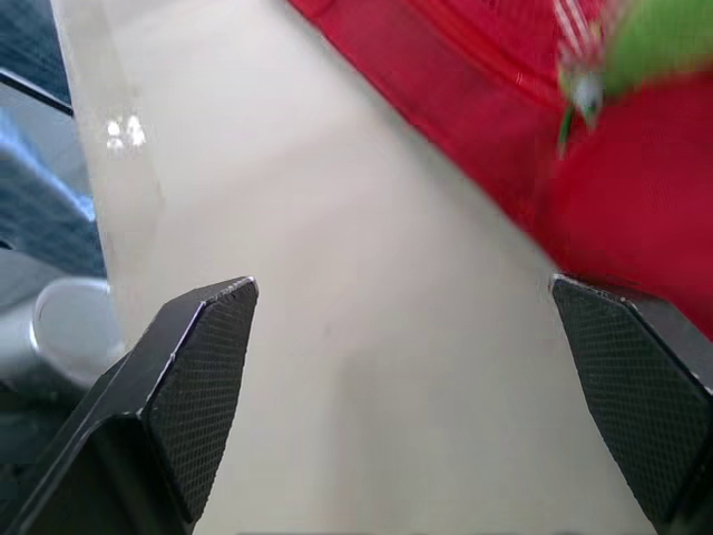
Question: How far apart are pixel (188, 382) and pixel (120, 200) in real space, point to point? Tell me briefly.
Answer: My estimate is 14.8 centimeters.

Question: Which is farther out, pixel (400, 466) or pixel (212, 378)? Tell me briefly.
Answer: The more distant is pixel (400, 466).

Question: So how far is pixel (400, 466) from pixel (212, 378)? Tell me briefly.
Answer: Around 6.5 centimeters, point to point.

Question: How far off is pixel (476, 161) from pixel (292, 88)? Tell me briefly.
Answer: About 9.3 centimeters.

